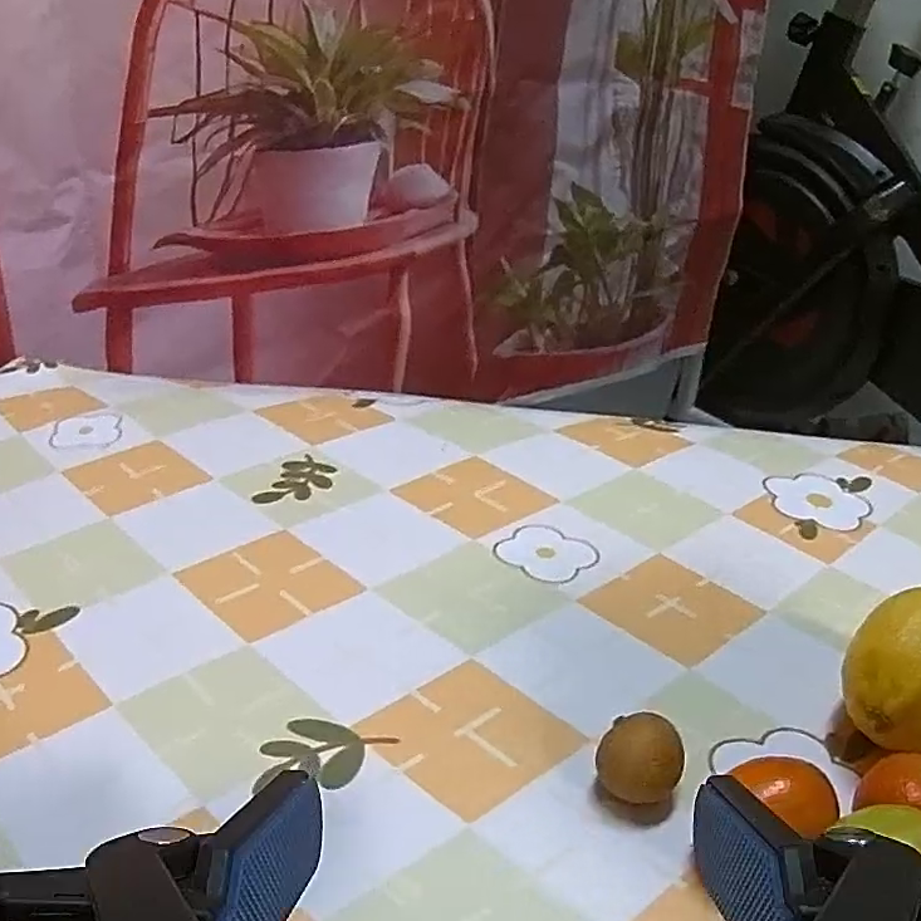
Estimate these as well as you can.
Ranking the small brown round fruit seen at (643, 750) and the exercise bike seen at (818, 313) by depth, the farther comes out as the exercise bike.
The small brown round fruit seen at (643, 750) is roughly 2.7 cm across.
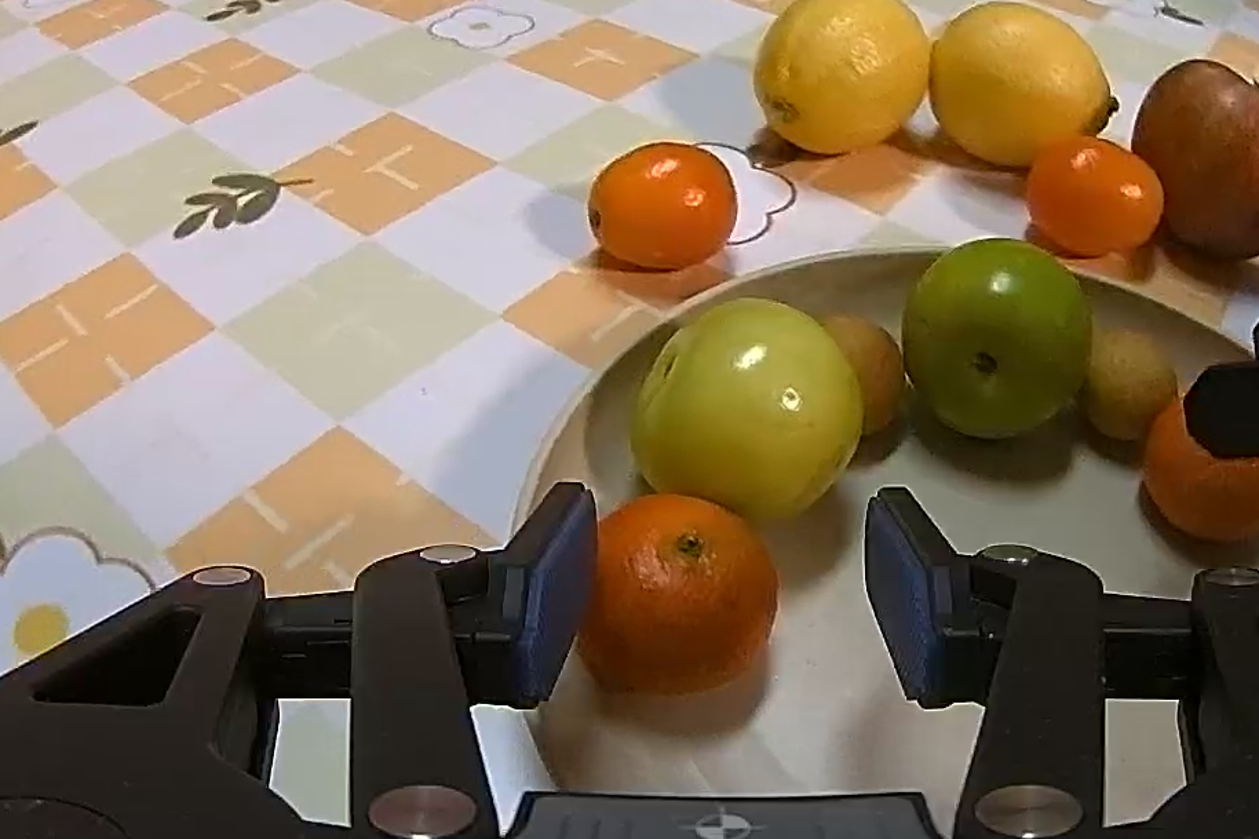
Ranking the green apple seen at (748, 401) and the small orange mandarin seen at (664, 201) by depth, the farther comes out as the small orange mandarin.
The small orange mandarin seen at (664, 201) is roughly 4.1 cm across.
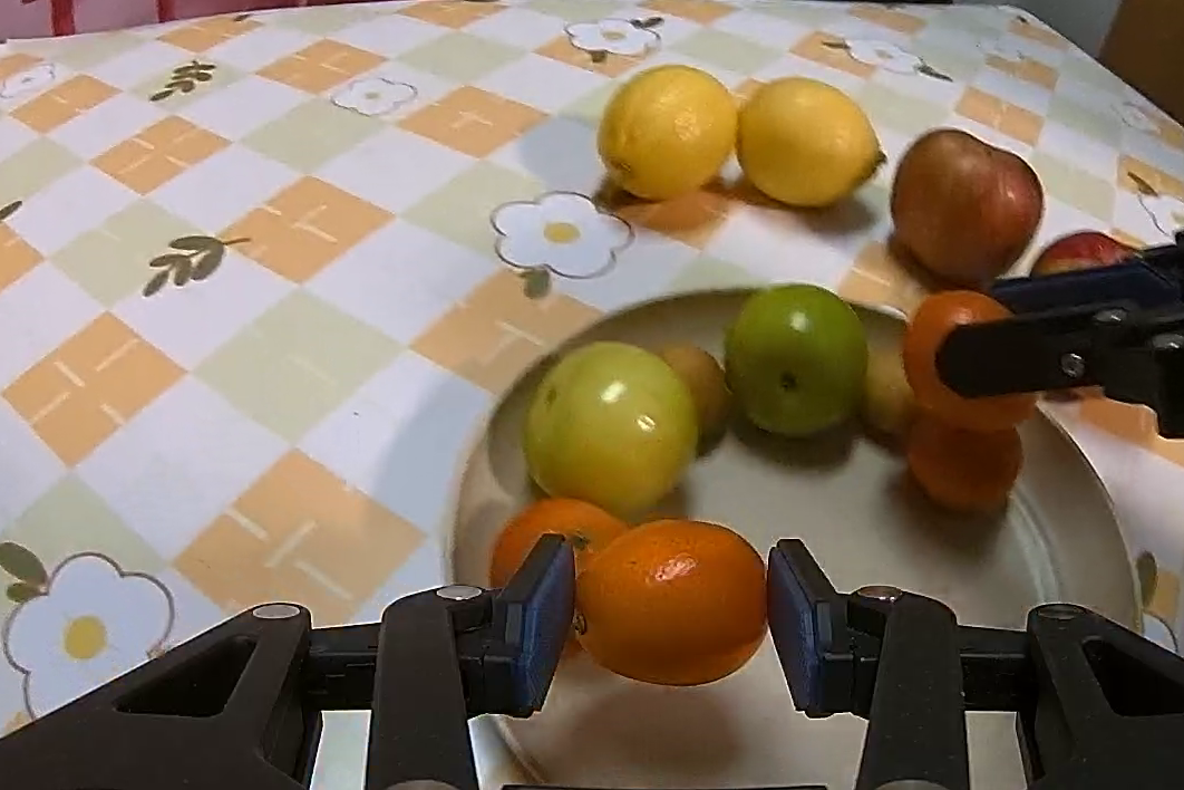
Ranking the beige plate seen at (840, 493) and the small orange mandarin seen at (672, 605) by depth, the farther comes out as the beige plate.
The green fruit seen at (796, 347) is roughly 4.3 cm across.
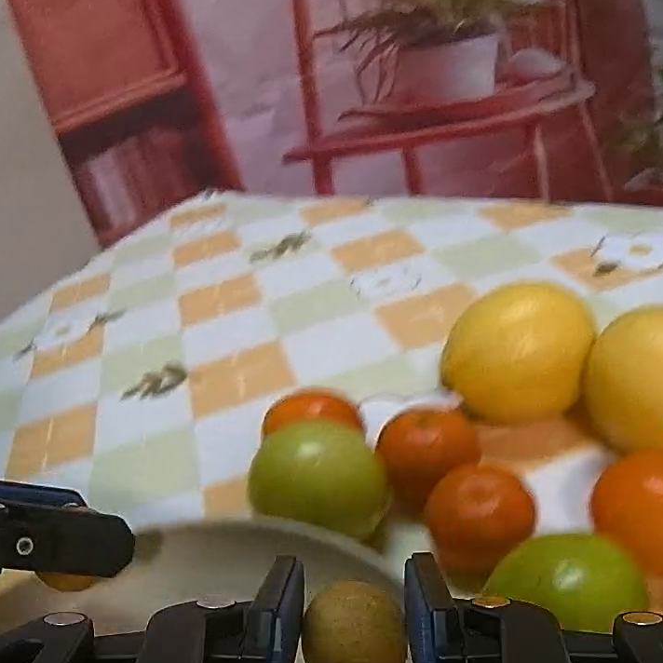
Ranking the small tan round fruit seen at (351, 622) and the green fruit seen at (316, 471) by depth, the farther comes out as the green fruit.
